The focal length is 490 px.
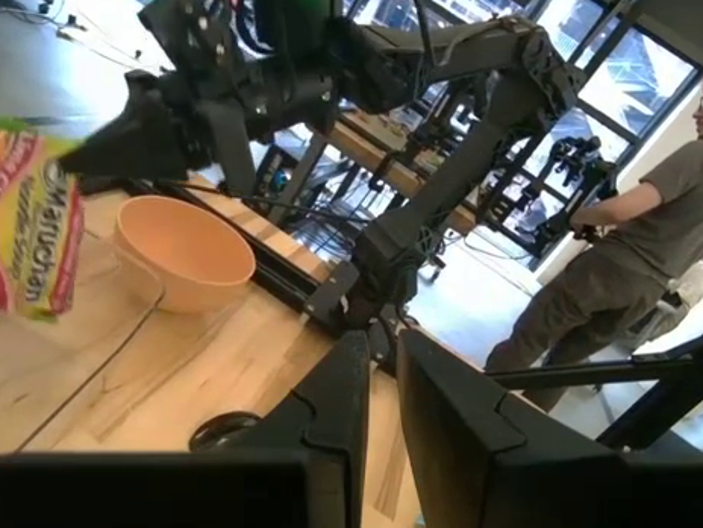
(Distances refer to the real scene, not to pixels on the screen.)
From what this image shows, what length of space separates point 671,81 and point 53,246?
4.934 meters

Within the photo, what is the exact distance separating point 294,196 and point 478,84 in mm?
1504

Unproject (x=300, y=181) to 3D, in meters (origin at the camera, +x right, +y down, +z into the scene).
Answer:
(-0.203, -0.329, 1.967)

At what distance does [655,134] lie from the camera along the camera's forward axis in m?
4.160

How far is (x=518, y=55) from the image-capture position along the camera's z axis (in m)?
0.508

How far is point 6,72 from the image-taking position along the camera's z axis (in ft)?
8.780

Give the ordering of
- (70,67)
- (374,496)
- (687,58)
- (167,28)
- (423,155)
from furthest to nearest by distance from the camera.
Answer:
(687,58) → (70,67) → (423,155) → (374,496) → (167,28)

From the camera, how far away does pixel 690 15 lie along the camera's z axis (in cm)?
384.5

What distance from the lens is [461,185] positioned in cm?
58.9

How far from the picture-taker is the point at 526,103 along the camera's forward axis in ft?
1.792

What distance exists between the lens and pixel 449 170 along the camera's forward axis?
591 mm

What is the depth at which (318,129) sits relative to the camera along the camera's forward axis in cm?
42.2

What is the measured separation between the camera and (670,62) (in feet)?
13.271

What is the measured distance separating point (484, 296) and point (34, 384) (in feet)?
11.582

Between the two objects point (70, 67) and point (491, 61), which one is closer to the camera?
point (491, 61)

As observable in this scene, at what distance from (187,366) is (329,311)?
0.222 m

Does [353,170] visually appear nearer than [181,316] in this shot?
No

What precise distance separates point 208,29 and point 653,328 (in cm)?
364.3

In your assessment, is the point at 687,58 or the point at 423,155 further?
the point at 687,58

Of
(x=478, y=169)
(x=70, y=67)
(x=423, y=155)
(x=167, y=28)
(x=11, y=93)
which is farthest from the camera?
(x=70, y=67)

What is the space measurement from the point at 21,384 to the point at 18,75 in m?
3.110

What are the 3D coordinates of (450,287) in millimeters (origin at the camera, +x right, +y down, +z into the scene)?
(692, 165, 3450)

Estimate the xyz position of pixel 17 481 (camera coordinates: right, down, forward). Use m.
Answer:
(-0.024, 0.016, 0.034)
